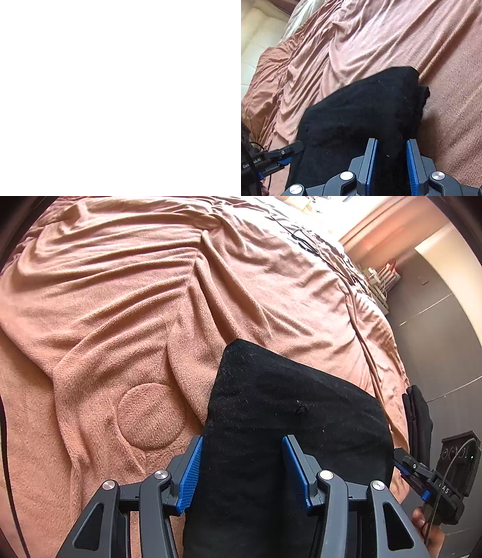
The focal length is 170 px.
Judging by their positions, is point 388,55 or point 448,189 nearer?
point 448,189

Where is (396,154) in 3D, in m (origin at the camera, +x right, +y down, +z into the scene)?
(0.025, 0.041, 0.121)

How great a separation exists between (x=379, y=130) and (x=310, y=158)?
107mm

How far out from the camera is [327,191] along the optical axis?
7.3 cm

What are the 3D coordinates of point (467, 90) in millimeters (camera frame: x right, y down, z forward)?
(92, -7, 134)

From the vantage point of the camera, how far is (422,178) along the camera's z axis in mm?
77

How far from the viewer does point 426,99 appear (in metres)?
0.153

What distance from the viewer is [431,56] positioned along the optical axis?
178 millimetres

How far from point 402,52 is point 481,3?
0.125m

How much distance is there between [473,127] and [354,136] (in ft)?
0.346

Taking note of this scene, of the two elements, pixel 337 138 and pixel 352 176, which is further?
pixel 337 138

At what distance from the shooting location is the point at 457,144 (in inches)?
4.85

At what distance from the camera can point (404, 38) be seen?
0.229m

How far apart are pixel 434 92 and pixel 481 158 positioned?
3.15 inches

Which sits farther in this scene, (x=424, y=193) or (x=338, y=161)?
(x=338, y=161)

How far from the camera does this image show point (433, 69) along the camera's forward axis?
0.172 metres

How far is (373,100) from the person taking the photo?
0.159 meters

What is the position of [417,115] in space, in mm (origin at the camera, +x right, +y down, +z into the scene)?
(46, 15, 141)

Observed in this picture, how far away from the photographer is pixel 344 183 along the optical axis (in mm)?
78

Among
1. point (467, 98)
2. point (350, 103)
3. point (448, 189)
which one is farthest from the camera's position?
point (350, 103)

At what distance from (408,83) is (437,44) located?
0.072 m

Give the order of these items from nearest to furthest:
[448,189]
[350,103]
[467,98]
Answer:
[448,189] → [467,98] → [350,103]

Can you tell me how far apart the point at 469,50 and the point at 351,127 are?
5.49 inches
